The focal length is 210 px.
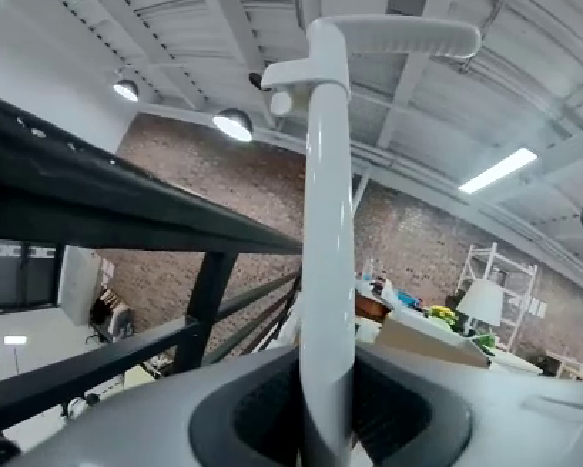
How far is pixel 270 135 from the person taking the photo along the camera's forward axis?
364.9 centimetres

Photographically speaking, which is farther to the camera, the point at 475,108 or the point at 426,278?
the point at 426,278

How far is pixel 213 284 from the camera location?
0.411 metres

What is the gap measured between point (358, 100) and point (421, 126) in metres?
0.888

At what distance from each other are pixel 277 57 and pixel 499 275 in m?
4.719

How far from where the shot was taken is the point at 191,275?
3.674 metres

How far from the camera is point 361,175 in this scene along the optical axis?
3.313 m

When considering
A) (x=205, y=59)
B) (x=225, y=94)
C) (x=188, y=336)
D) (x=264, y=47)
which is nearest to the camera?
(x=188, y=336)

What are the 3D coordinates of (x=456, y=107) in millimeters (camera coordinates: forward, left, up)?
(1767, -1759, 1419)

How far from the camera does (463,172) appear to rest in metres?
2.708

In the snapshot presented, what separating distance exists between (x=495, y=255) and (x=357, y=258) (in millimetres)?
2058

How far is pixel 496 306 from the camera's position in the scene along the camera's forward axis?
2.152ft

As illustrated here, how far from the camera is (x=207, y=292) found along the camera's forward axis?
1.343 feet

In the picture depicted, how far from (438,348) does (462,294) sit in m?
2.572

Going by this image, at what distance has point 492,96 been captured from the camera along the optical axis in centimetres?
135.2

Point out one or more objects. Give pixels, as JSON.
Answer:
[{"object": "pole", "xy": [325, 308]}, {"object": "grip", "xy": [392, 34]}]

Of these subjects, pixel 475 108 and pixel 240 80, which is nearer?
pixel 475 108

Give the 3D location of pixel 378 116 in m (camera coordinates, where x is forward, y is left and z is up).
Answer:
(2.563, -1.134, 1.606)
